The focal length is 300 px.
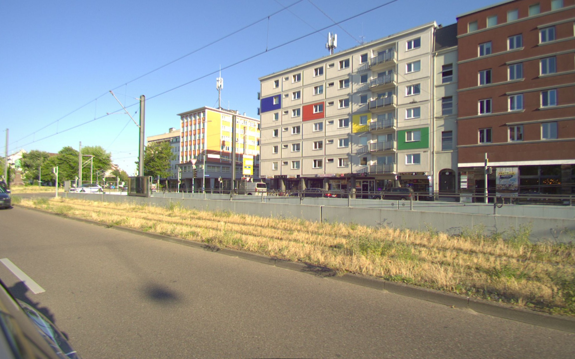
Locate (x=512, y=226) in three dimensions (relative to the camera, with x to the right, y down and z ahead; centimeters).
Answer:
(540, 111, 703)

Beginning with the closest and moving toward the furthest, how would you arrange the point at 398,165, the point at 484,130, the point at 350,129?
1. the point at 484,130
2. the point at 398,165
3. the point at 350,129

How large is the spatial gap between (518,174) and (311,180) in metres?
27.8

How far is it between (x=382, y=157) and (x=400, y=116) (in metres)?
5.48

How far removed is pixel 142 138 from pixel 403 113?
30791 millimetres

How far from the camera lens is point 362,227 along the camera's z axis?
9245 millimetres

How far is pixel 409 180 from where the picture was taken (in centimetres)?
3935

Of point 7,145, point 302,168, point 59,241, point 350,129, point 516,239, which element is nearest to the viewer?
point 516,239

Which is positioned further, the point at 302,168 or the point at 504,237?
the point at 302,168

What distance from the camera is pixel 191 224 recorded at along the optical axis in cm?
1055

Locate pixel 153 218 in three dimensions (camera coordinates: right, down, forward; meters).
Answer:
(-5.43, 1.63, 12.48)

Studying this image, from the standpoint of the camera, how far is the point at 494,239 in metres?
6.94

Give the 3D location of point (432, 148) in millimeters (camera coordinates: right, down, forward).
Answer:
(17808, -3505, 35555)

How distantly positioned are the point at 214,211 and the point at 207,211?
330 millimetres

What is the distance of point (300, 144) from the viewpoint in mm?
48116

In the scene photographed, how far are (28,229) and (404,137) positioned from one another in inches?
1447

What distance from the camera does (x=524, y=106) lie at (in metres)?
29.9

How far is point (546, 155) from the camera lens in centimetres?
2871

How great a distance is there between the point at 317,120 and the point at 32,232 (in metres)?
40.3

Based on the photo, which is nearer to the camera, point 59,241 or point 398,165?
point 59,241

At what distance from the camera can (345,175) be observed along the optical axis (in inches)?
1664

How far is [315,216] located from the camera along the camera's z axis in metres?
10.6

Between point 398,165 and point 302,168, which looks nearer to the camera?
point 398,165
